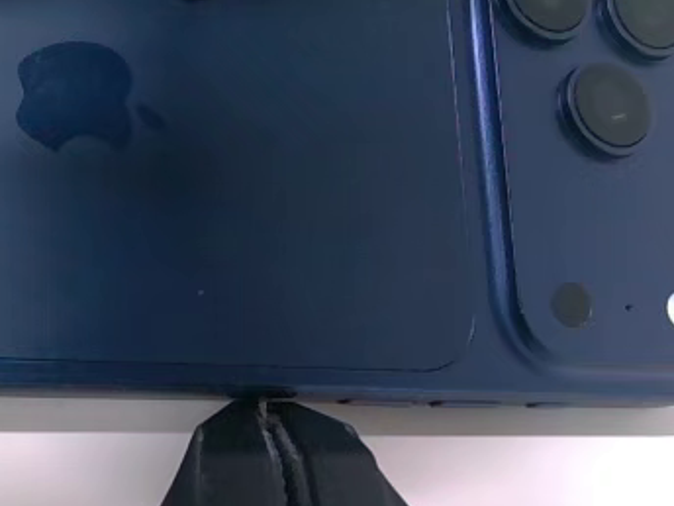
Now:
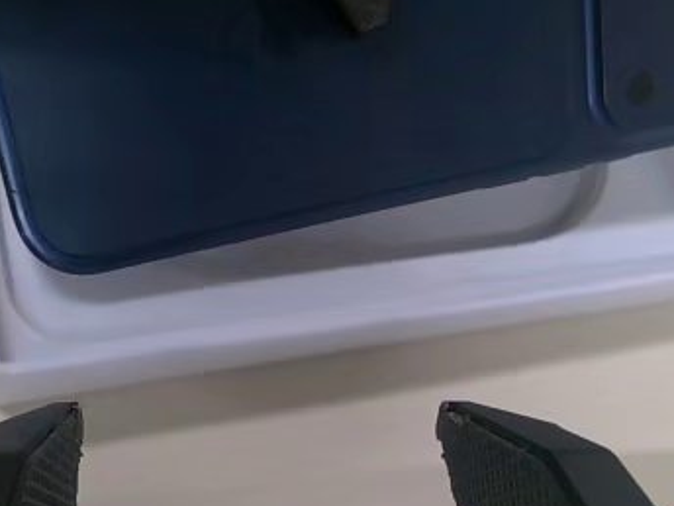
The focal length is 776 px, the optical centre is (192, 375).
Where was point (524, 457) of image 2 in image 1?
on the gripper
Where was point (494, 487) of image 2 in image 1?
on the gripper
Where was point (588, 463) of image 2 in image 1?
on the gripper
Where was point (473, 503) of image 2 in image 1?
on the gripper
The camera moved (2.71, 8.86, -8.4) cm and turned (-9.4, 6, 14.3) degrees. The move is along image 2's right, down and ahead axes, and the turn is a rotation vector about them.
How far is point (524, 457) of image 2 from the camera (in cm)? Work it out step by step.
Match in image 1: it moves with the camera, so can't triangulate
Depth ≈ 8.0 cm
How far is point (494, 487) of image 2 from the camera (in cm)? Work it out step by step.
Match in image 1: it moves with the camera, so can't triangulate
Depth ≈ 8.8 cm
